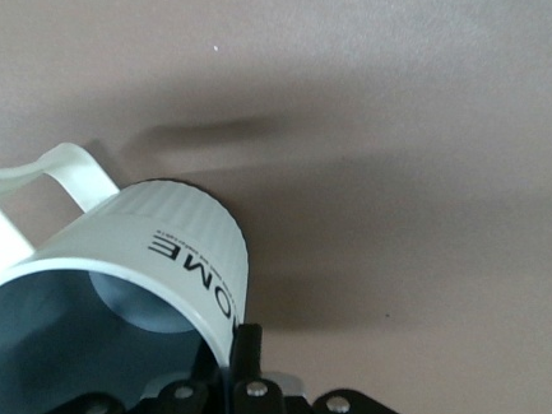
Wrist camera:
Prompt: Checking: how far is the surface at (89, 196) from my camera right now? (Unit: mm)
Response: ~174 millimeters

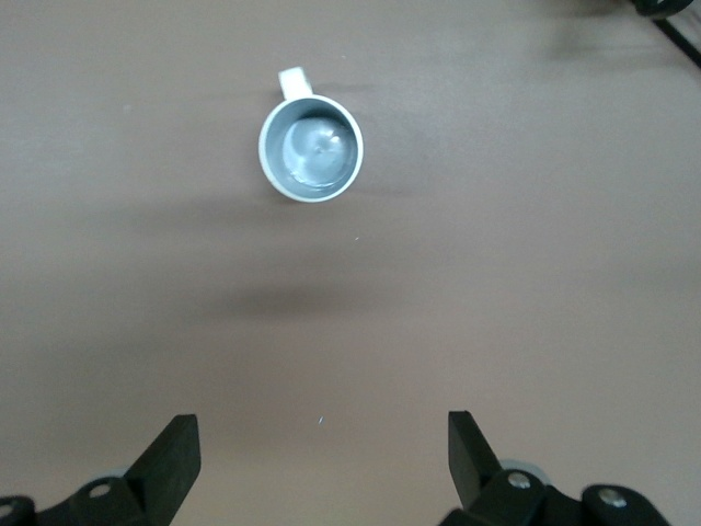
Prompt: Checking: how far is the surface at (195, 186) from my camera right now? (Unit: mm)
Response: ~440 millimeters

